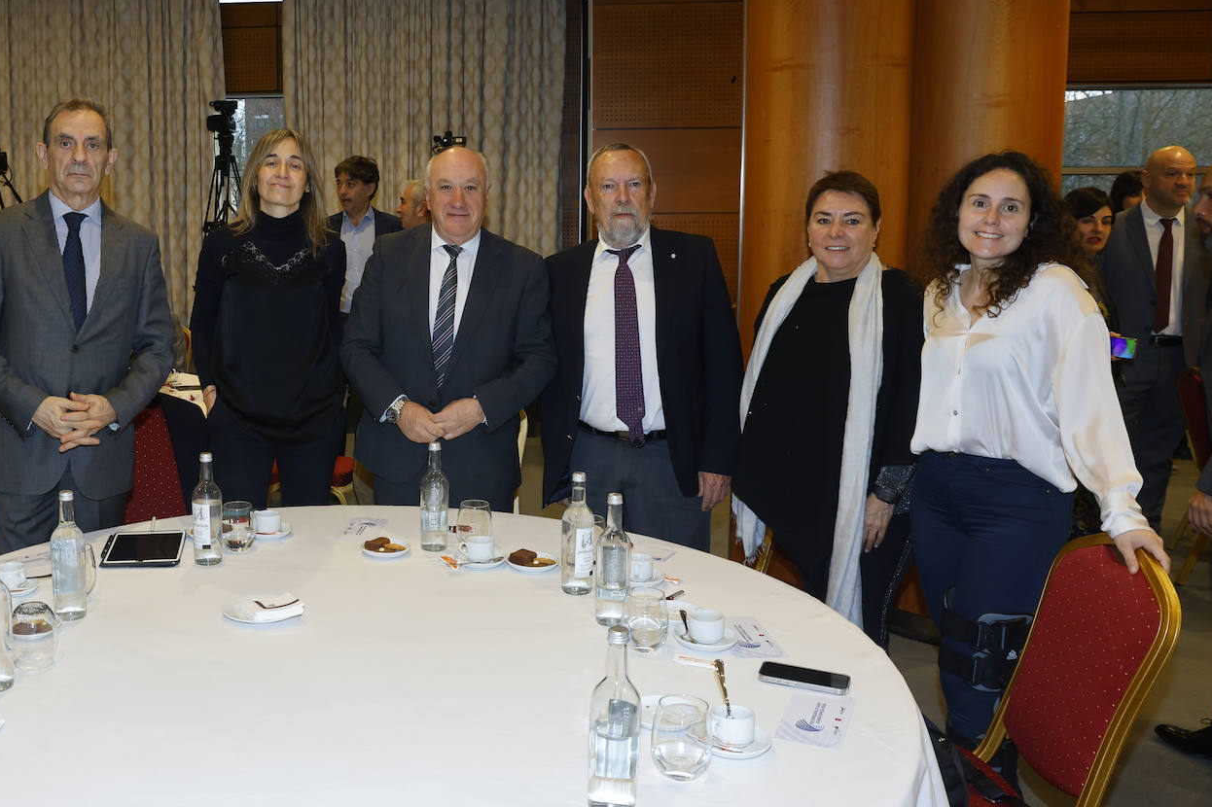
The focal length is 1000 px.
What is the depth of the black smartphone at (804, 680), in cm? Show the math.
Opposite edges: (759, 670), (850, 686)
Real span parallel to the image plane ≈ 15.2 cm
Span in pixels = √((850 - 759)² + (686 - 670)²) = 92 px
Depth = focal length × real span / span in pixels = 1000 × 15.2 / 92 = 165.2 cm
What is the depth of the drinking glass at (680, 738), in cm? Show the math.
Opposite edges: (680, 695), (681, 781)
Real span parallel to the image plane ≈ 12.1 cm
Span in pixels = √((681 - 680)² + (781 - 695)²) = 86 px
Depth = focal length × real span / span in pixels = 1000 × 12.1 / 86 = 140.7 cm
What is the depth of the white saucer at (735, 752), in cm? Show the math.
Opposite edges: (711, 752), (772, 740)
Real span parallel to the image plane ≈ 8.8 cm
Span in pixels = √((772 - 711)² + (752 - 740)²) = 62 px
Depth = focal length × real span / span in pixels = 1000 × 8.8 / 62 = 141.9 cm
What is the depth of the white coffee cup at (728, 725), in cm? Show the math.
Opposite edges: (708, 721), (754, 722)
Real span parallel to the image plane ≈ 6.5 cm
Span in pixels = √((754 - 708)² + (722 - 721)²) = 46 px
Depth = focal length × real span / span in pixels = 1000 × 6.5 / 46 = 141.3 cm
